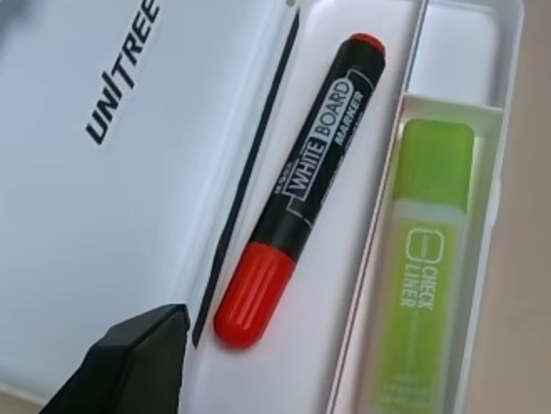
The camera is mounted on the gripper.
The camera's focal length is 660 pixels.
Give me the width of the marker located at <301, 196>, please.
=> Maybe 1.6 centimeters.
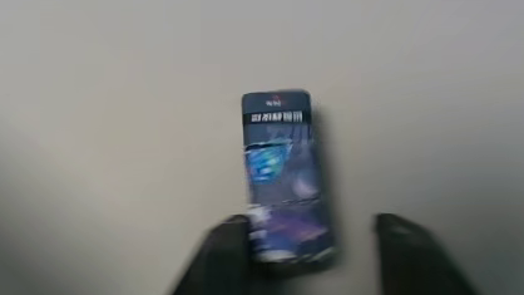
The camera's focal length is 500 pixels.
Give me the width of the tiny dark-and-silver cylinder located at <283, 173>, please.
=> Maybe 1.6 centimeters.
